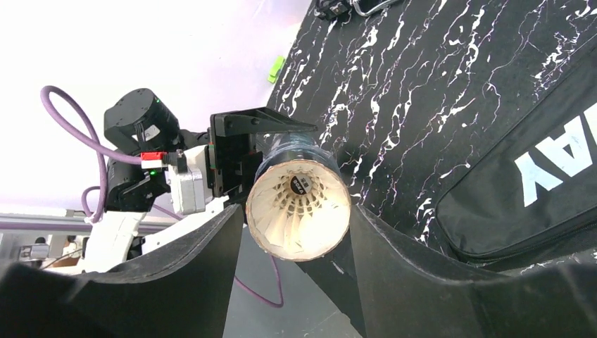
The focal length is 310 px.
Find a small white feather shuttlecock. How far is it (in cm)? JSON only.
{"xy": [299, 197], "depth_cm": 21.8}
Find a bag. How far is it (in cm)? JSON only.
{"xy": [519, 207], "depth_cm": 35.1}
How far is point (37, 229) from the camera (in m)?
0.640
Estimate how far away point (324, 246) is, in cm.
19.5
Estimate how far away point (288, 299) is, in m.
0.600
